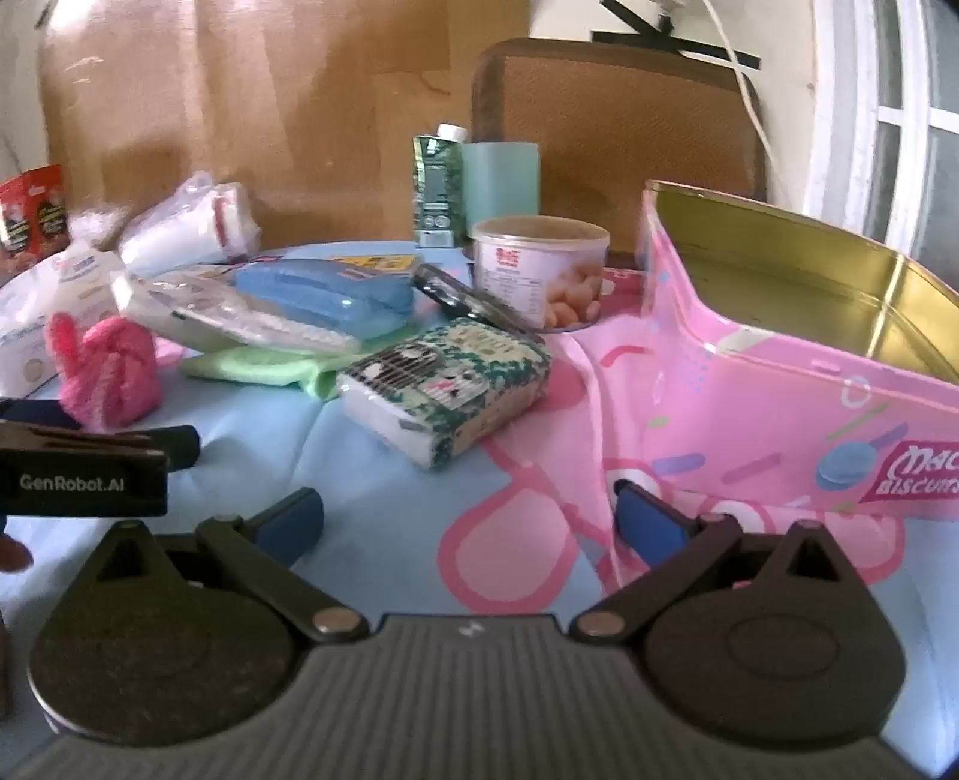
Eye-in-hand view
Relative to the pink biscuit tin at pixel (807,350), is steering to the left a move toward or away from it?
away from
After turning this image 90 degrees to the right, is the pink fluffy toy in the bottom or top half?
top
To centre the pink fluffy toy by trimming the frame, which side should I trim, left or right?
right
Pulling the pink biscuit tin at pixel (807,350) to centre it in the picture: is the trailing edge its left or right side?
right
